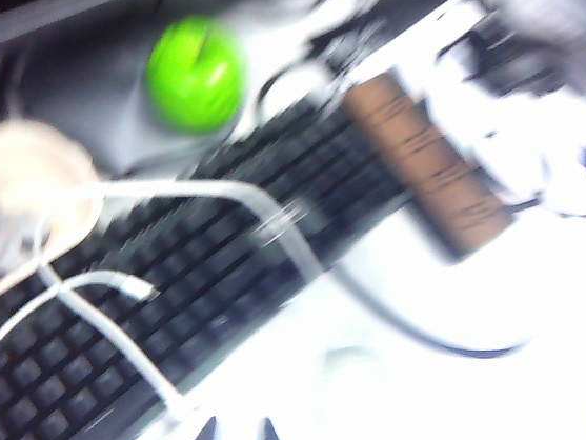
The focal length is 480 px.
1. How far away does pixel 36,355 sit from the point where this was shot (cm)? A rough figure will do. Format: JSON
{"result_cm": 30}
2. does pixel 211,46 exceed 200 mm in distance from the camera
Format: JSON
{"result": true}
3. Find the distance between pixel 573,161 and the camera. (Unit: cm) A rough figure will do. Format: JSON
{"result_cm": 51}
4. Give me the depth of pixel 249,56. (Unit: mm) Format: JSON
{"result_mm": 498}
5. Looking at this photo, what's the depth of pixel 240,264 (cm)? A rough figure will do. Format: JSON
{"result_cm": 36}
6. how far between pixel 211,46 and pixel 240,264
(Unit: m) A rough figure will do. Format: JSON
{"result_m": 0.17}
